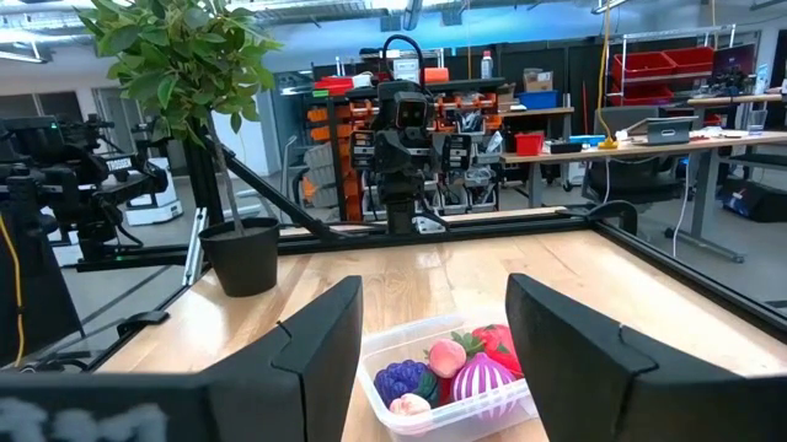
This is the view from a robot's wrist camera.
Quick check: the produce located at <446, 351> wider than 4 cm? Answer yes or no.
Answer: No.
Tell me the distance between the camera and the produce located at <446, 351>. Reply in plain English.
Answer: I'd estimate 32.2 cm.
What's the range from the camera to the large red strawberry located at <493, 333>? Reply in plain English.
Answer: About 35.5 cm.
